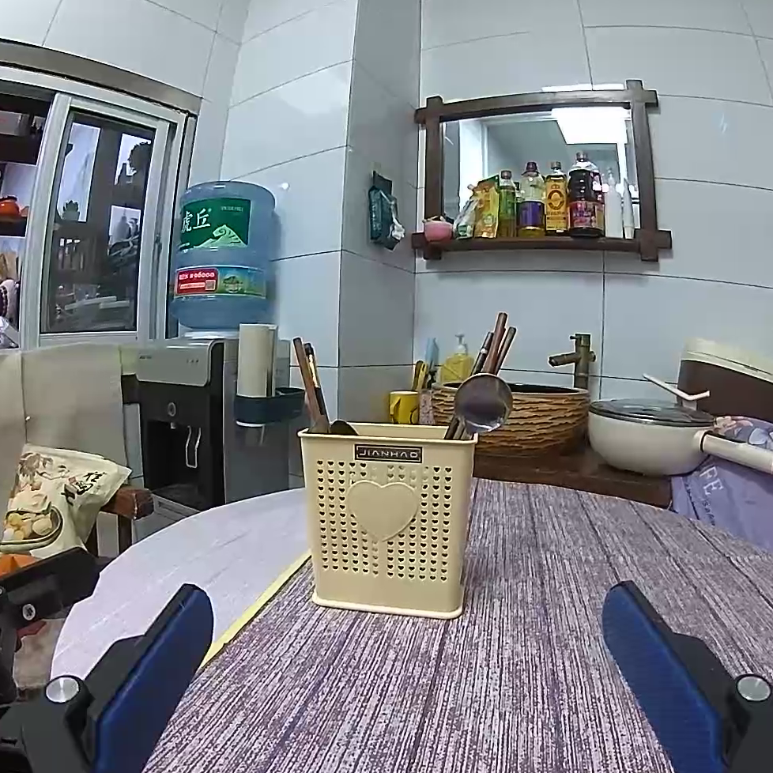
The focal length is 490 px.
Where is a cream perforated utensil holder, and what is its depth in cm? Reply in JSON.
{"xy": [386, 514], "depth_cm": 38.7}
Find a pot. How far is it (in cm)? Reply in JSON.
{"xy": [651, 427], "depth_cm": 83.3}
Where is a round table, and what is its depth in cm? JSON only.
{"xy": [485, 763], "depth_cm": 23.0}
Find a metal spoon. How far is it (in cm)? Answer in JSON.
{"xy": [483, 403], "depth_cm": 38.4}
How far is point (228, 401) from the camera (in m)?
1.08
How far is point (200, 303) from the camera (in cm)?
109.3
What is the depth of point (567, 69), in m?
1.13
